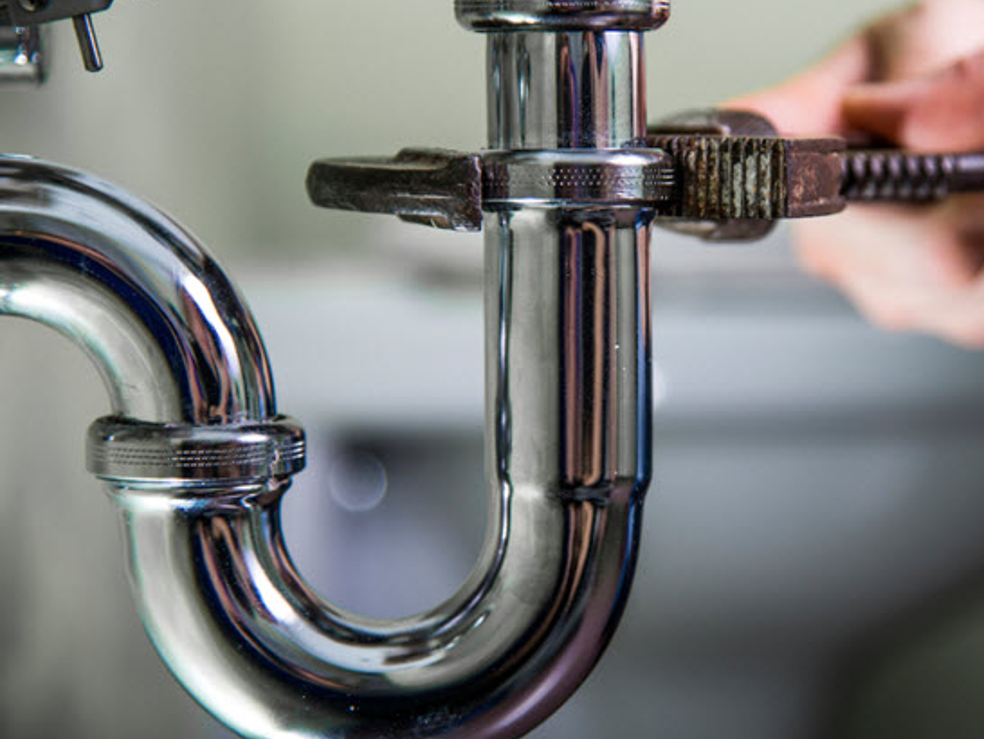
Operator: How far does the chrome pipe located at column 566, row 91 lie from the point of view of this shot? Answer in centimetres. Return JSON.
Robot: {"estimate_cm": 44.3}
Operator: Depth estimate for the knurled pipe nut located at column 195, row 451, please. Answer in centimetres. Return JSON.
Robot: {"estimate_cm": 44.7}
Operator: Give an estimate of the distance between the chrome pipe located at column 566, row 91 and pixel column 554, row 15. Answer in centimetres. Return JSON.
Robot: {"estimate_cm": 1.6}
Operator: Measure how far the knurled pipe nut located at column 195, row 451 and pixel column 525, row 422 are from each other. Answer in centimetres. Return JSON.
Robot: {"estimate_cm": 6.9}
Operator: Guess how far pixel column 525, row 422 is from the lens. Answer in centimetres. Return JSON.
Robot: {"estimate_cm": 45.4}
